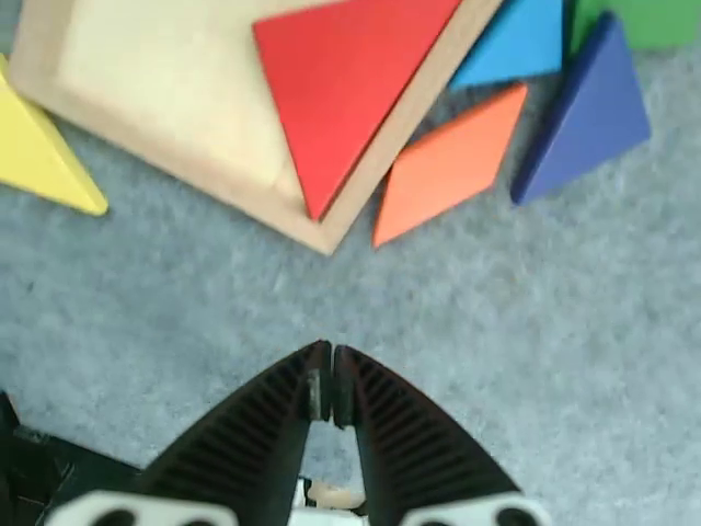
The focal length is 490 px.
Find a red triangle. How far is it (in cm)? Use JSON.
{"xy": [345, 88], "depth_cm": 15.4}
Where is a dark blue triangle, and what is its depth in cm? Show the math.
Pixel: (585, 111)
Endpoints: (552, 102), (636, 145)
Size in the image = √((636 - 552)² + (145 - 102)²) = 94 px
True size ≈ 3.2 cm
Distance from the camera = focal length × true size / size in the image = 490 × 3.2 / 94 = 16.7 cm
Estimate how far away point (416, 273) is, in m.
0.20
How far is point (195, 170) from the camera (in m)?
0.17
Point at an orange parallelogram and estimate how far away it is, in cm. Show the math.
Pixel: (448, 164)
Endpoints: (431, 132), (468, 199)
Size in the image = √((468 - 431)² + (199 - 132)²) = 77 px
True size ≈ 2.7 cm
Distance from the camera = focal length × true size / size in the image = 490 × 2.7 / 77 = 17.2 cm
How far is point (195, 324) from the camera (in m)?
0.21
